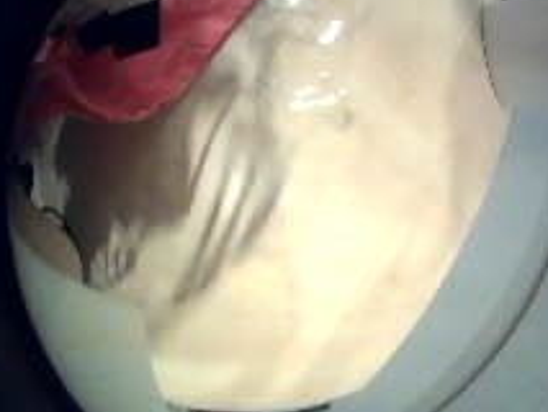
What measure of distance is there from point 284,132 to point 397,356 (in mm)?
946

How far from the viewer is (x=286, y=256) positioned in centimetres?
12.9

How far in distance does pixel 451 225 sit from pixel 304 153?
0.675 ft

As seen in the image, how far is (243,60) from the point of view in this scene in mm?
86

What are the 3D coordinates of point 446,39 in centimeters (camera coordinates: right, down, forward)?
(13.7, -15.5, 8.6)

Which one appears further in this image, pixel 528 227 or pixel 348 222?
pixel 528 227

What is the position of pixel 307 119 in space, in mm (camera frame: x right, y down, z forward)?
(16, -48, 101)

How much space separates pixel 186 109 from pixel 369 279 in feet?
0.597

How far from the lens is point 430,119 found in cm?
11.2

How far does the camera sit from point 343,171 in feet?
0.379

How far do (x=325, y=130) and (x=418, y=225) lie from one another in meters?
0.131

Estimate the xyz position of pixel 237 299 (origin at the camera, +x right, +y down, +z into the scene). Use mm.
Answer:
(-28, 63, 133)

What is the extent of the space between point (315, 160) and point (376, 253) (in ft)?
0.325

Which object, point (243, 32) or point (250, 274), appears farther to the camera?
point (250, 274)

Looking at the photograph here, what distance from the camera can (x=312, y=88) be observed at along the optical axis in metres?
0.095

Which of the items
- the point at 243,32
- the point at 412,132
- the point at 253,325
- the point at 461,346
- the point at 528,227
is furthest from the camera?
the point at 461,346

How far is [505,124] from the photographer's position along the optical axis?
0.133 meters

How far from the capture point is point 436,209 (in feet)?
0.483

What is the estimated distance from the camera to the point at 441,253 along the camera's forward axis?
0.176 m

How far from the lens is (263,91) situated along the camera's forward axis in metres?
0.093

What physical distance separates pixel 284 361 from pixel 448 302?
0.677m

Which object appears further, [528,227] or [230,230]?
[528,227]

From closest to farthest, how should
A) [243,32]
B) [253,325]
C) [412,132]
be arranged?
[243,32] → [412,132] → [253,325]
